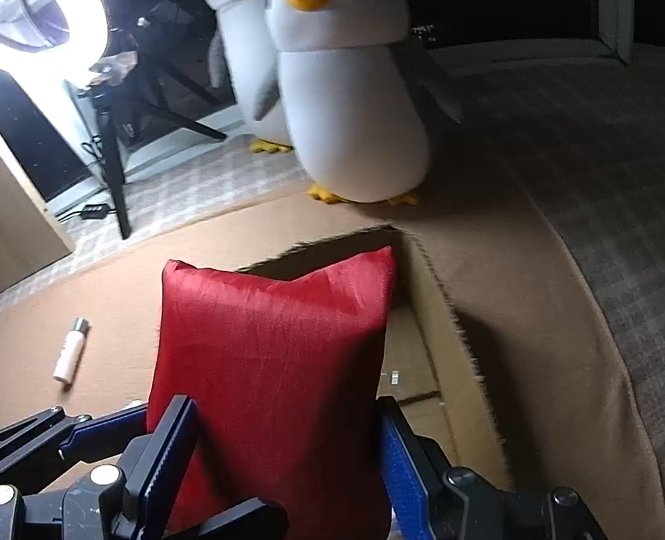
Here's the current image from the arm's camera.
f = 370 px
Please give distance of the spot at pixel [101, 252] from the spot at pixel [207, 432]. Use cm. 40.2
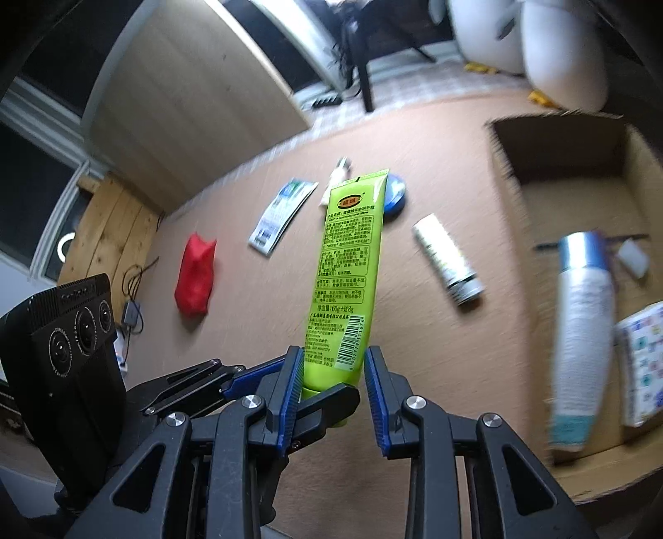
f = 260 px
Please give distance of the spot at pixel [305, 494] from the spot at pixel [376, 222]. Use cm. 23.7
